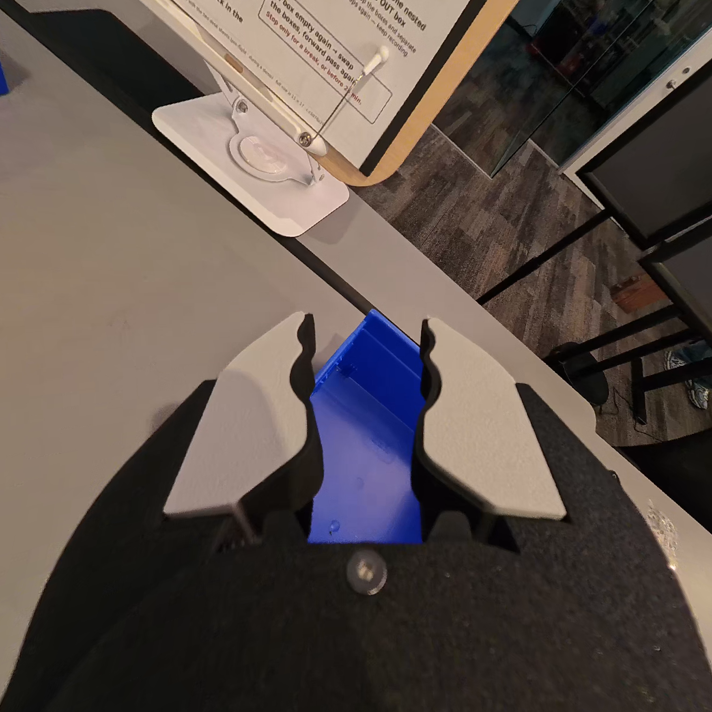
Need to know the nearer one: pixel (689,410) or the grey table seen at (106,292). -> The grey table seen at (106,292).
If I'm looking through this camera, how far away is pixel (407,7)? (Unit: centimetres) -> 23.5 cm.
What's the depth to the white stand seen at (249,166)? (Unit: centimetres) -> 42.4 cm.
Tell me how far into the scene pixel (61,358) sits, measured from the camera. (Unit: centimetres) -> 27.4 cm.
